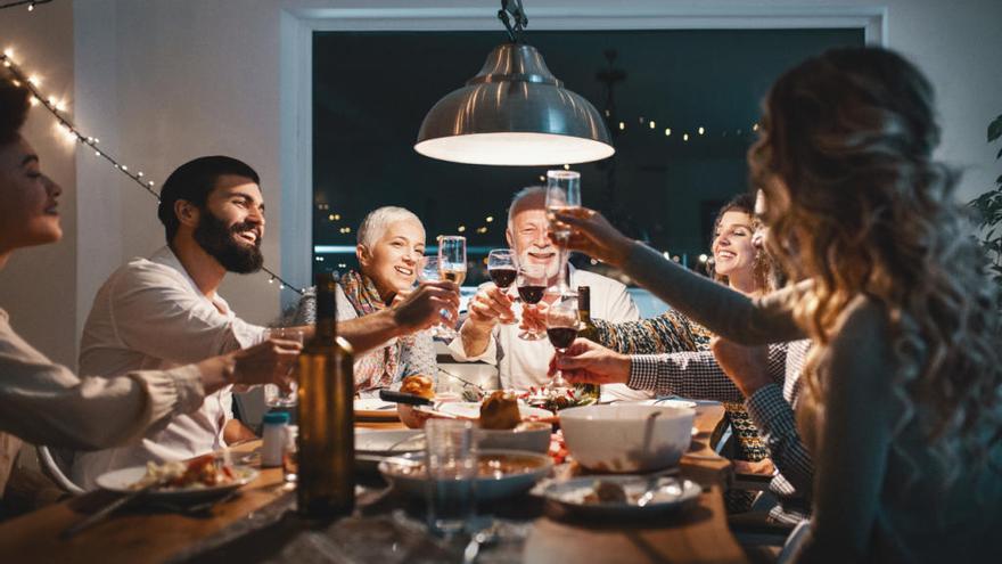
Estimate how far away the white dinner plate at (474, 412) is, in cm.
201.6
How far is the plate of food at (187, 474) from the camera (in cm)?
136.4
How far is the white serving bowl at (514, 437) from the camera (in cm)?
148.6
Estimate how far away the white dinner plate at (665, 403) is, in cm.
240.4
